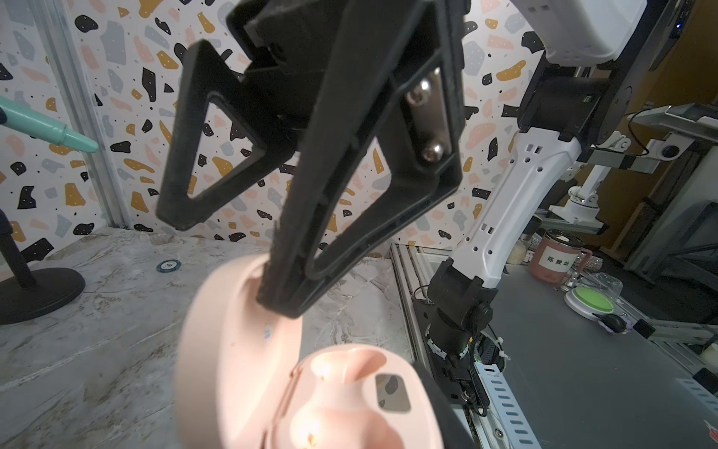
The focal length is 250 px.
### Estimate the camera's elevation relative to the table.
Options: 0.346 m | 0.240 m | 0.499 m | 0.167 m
0.346 m

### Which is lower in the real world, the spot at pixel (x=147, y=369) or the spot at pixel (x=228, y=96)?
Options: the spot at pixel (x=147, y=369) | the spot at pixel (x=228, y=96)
the spot at pixel (x=147, y=369)

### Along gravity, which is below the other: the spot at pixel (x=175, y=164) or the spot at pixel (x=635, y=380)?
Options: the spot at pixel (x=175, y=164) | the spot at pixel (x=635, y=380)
the spot at pixel (x=635, y=380)

